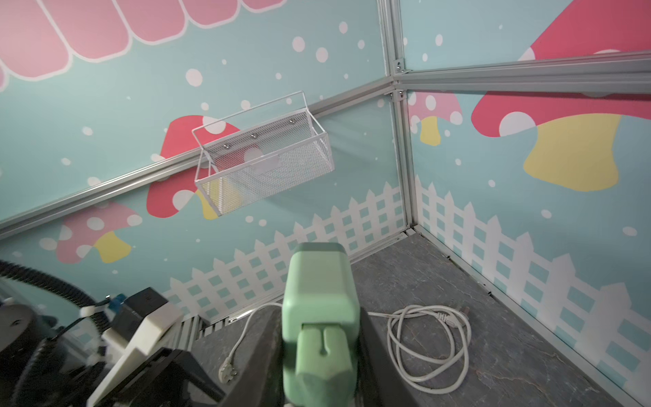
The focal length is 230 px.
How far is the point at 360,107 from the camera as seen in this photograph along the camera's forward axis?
1.933 ft

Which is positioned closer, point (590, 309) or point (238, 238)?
point (590, 309)

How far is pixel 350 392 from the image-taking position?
69 mm

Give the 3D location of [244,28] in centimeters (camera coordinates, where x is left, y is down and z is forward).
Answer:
(16.7, -33.7, 45.3)

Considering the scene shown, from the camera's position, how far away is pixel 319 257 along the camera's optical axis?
98 millimetres

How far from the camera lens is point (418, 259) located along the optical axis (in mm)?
636

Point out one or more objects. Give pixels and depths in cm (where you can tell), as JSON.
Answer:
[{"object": "mint-green plug", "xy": [319, 299], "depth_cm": 7.7}, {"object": "coiled grey cord", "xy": [429, 345]}]

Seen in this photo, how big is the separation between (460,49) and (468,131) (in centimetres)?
14.2

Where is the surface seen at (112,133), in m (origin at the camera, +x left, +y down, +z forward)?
(0.439, -0.136, 0.456)

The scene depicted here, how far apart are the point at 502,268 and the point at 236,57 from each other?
0.710 m

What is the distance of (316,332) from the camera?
0.241 feet

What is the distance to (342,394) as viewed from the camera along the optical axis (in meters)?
0.067

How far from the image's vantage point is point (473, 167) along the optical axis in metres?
0.483

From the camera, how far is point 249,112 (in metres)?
0.517

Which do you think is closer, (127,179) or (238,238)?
(127,179)

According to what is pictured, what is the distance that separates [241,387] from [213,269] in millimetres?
670

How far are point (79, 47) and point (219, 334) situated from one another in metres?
0.654

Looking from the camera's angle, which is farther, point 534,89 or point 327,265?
point 534,89
